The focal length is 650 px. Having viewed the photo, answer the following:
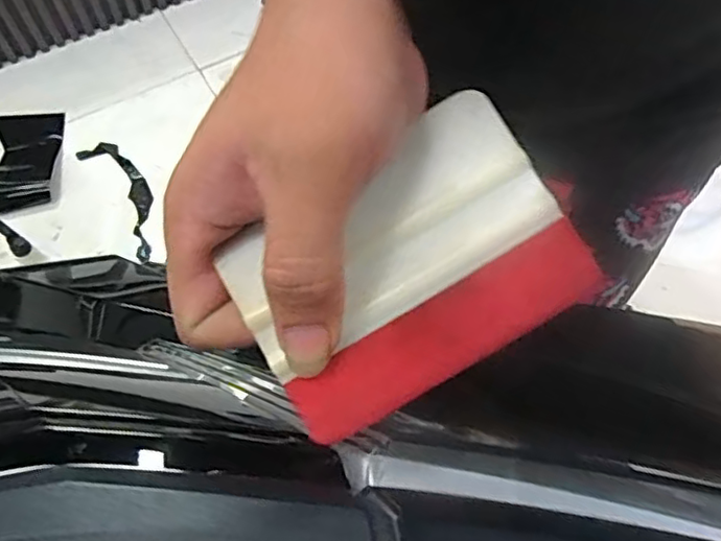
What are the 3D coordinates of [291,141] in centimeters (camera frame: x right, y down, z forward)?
(-1.9, -3.5, 17.3)

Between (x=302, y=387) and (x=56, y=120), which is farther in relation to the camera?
(x=56, y=120)

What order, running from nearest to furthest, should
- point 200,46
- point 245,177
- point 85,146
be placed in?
point 245,177
point 85,146
point 200,46

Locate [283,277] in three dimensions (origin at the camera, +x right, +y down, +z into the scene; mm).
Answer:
(-21, 2, 178)

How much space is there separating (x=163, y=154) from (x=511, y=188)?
4.856ft

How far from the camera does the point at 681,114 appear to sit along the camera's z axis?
383 millimetres

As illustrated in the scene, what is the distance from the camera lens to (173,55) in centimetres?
165.2

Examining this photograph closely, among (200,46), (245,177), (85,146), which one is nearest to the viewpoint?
(245,177)

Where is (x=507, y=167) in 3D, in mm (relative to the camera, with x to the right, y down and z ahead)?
(45, -32, 199)

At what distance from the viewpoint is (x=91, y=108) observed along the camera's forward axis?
5.146 feet

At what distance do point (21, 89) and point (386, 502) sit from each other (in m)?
1.715

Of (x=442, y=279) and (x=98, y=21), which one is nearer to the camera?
(x=442, y=279)

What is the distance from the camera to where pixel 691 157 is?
44.9 centimetres

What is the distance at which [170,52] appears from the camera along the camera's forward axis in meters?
1.656

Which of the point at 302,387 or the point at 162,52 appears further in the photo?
the point at 162,52

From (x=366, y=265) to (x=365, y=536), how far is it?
3.06 inches

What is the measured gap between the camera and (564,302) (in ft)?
0.641

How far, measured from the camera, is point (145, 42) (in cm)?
166.2

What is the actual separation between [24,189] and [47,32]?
1.440 feet

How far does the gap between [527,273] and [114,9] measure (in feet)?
5.671

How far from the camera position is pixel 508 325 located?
197 millimetres

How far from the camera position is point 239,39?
1.709 m

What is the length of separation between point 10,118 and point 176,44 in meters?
0.440
